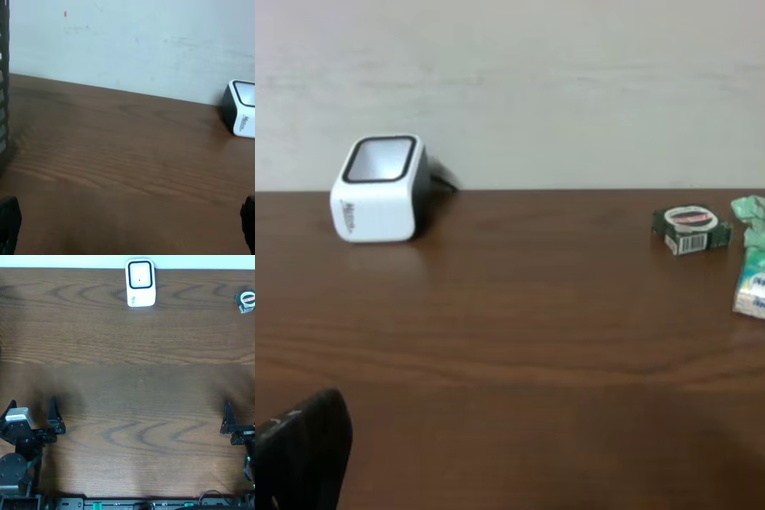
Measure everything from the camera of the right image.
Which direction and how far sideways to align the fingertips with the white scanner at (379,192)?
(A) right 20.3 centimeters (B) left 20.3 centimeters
B
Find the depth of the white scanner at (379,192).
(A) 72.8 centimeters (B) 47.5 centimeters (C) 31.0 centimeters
B
